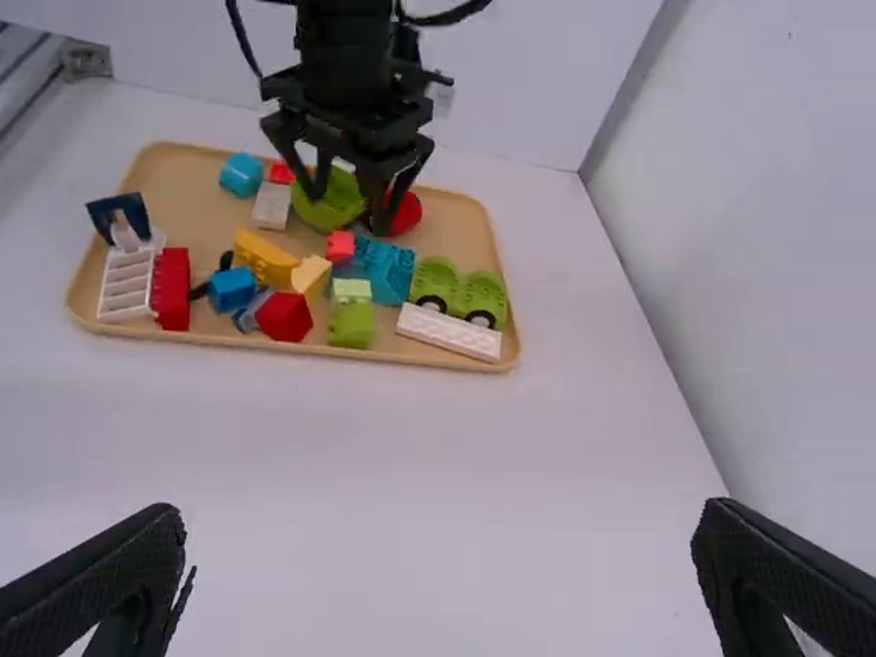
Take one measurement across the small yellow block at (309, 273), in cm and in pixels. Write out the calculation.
True size ≈ 3.1 cm
Edges: (300, 264), (325, 289)
Size in pixels = √((325 - 300)² + (289 - 264)²) = 35 px
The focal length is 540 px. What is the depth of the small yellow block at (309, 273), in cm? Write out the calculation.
Depth = focal length · true size / size in pixels = 540 · 3.1 / 35 = 47.8 cm
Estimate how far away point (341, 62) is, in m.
0.316
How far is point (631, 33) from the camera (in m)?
0.654
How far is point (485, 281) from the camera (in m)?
0.524
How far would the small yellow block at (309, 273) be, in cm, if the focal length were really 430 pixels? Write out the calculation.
Depth = focal length · true size / size in pixels = 430 · 3.1 / 35 = 38.1 cm
